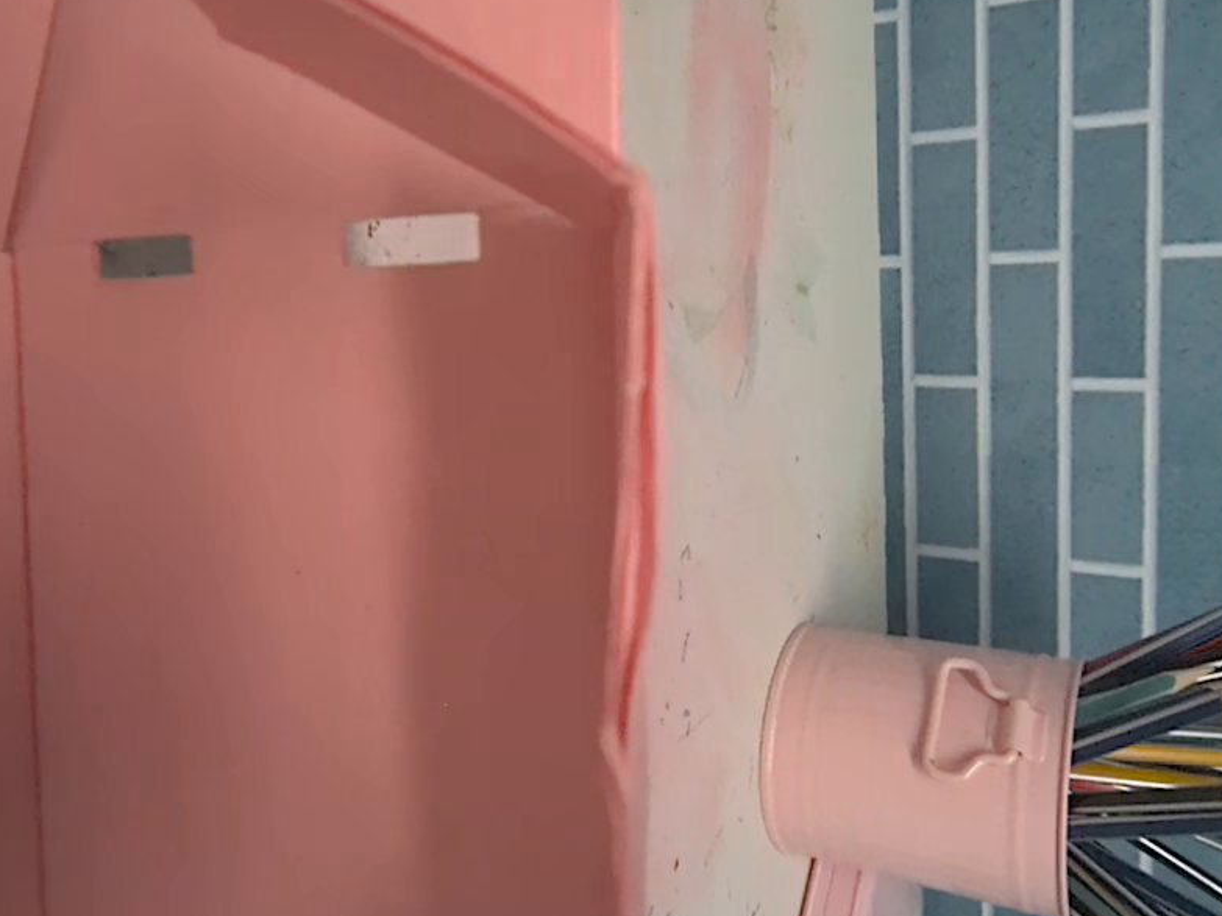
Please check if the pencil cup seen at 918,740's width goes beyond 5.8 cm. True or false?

True

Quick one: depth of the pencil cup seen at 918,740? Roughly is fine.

~0.40 m

